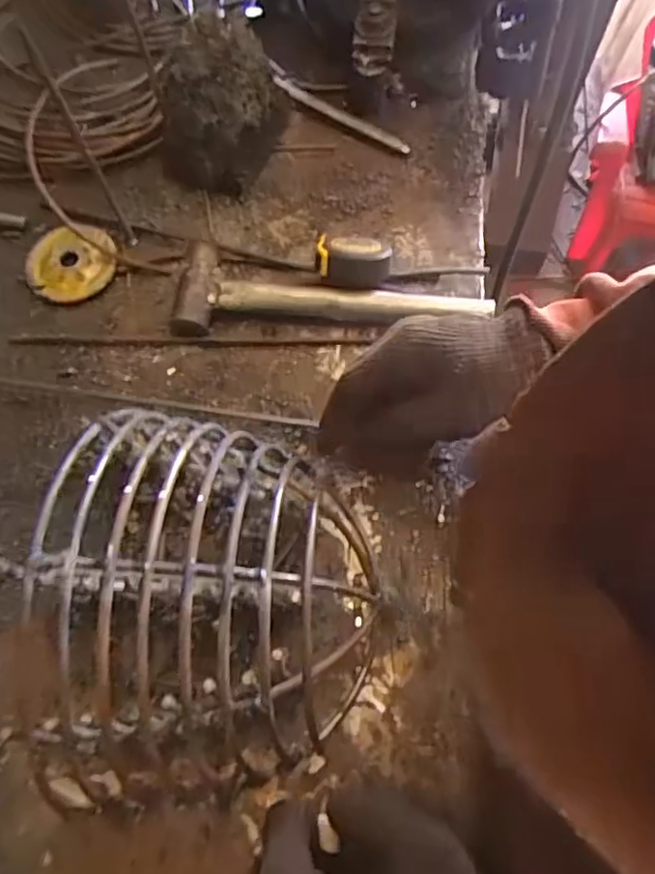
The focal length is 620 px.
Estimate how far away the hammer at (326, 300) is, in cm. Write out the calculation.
Opposite edges: (175, 300), (494, 302)
Actual span across the view ≈ 25.7 cm
Apparent span = √((494 - 175)² + (302 - 300)²) = 319 px
Depth = focal length × actual span / apparent span = 620 × 25.7 / 319 = 49.9 cm
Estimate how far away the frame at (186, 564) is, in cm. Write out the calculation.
Opposite edges: (22, 590), (380, 590)
Actual span across the view ≈ 21.1 cm
Apparent span = 380 - 22 = 358 px
Depth = focal length × actual span / apparent span = 620 × 21.1 / 358 = 36.5 cm
